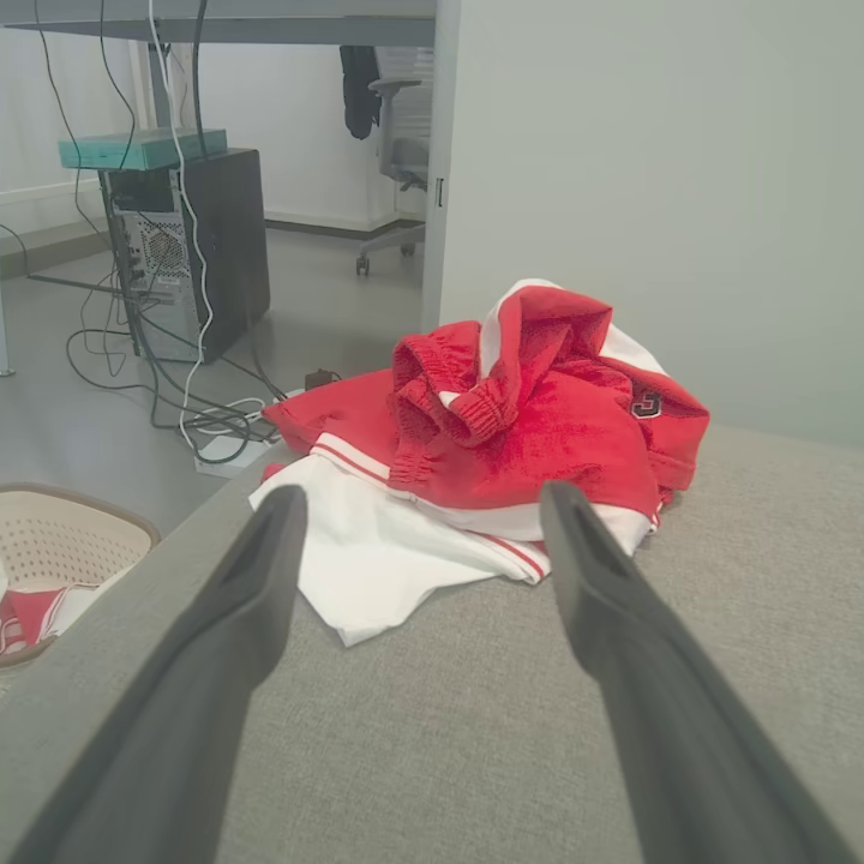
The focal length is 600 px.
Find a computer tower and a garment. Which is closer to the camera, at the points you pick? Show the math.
Computer tower: at (153, 238), depth: about 129.6 cm
Garment: at (521, 400), depth: about 32.3 cm
Comparison: 32.3 < 129.6
Answer: garment
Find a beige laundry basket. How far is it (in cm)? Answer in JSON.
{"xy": [63, 538], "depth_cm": 73.0}
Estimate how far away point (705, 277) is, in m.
0.70
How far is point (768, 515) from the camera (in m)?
0.37
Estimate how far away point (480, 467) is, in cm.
31.5
